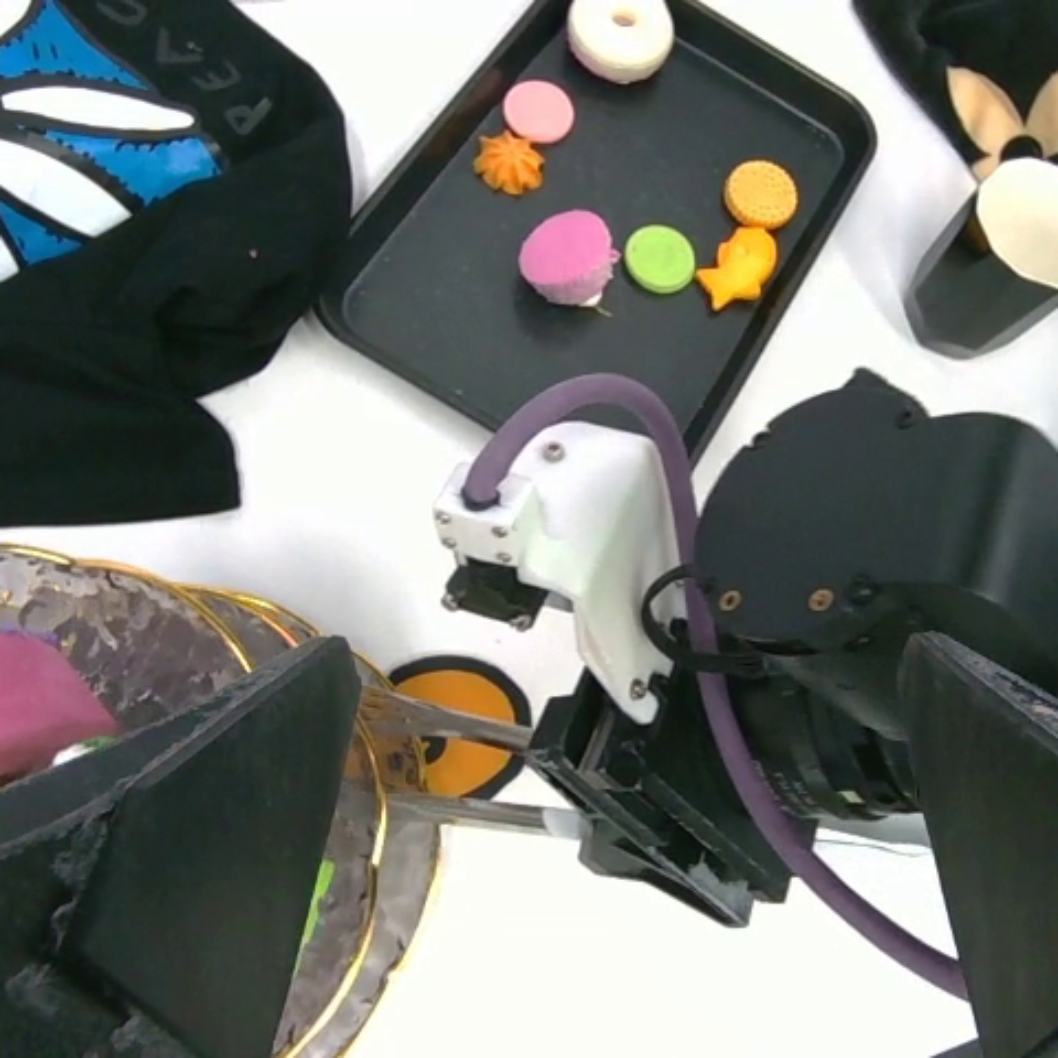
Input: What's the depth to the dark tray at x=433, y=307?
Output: 558 mm
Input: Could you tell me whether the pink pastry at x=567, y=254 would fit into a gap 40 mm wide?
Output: Nope
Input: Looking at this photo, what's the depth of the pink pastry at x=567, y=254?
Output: 549 mm
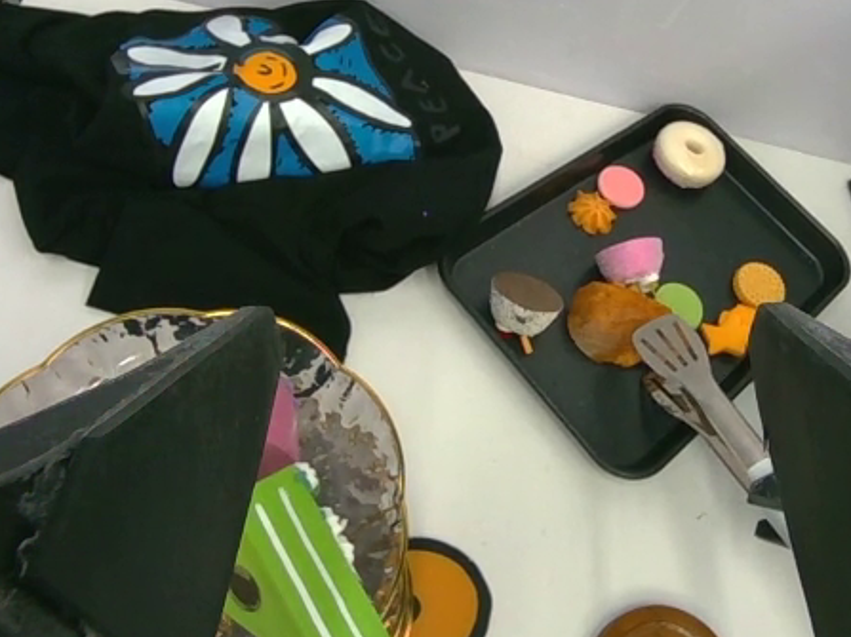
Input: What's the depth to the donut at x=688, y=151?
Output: 764 mm
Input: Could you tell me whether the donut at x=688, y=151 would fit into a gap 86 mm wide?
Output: Yep
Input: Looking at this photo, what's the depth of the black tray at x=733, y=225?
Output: 776 mm
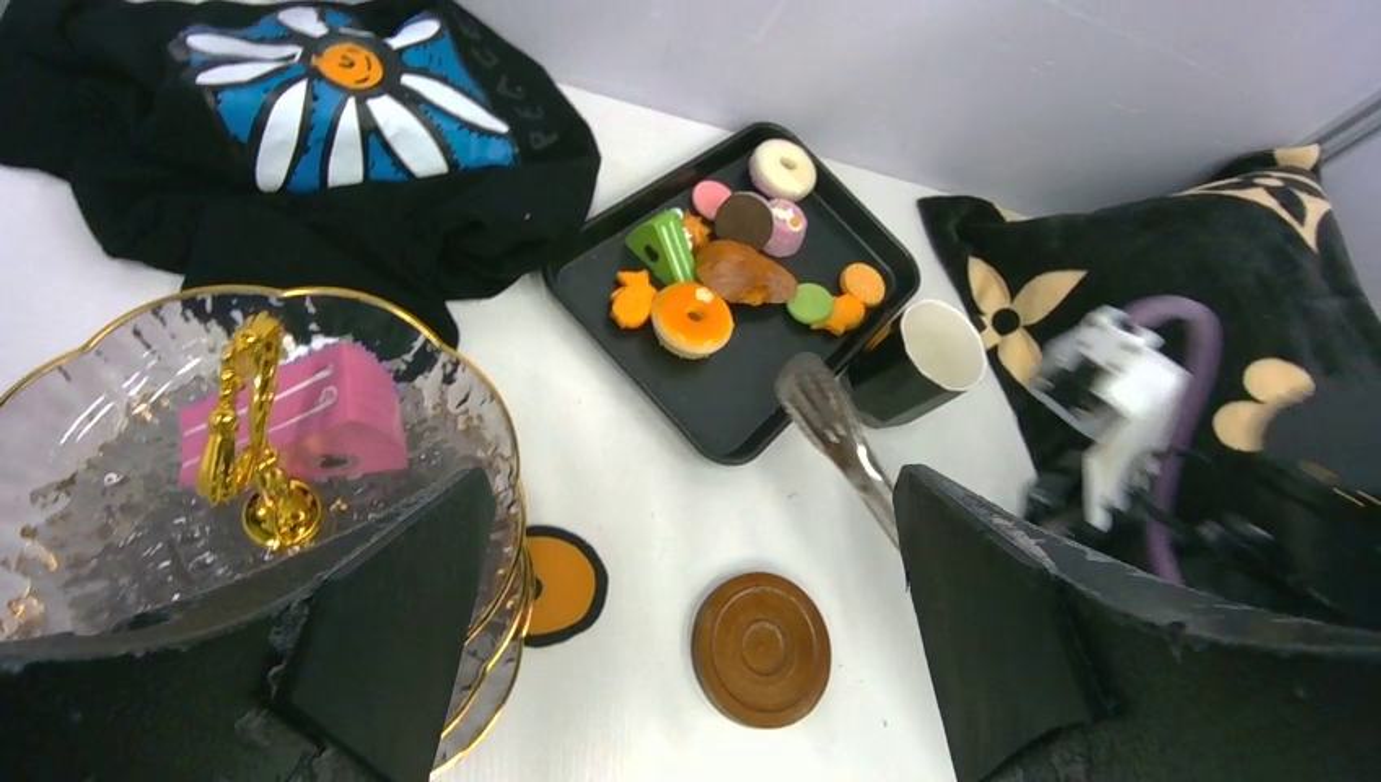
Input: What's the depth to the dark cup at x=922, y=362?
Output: 550 mm
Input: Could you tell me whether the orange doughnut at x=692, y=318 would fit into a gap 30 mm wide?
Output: Nope
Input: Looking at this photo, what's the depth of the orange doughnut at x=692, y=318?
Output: 594 mm
